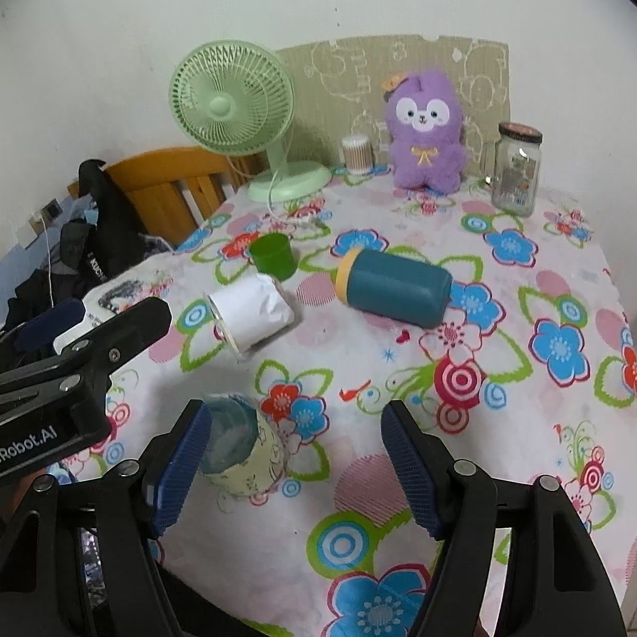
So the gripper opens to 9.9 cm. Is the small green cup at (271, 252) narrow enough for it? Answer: Yes.
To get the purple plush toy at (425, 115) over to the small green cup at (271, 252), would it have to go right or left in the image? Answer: Left.
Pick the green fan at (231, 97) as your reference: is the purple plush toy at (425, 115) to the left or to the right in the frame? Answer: Right.
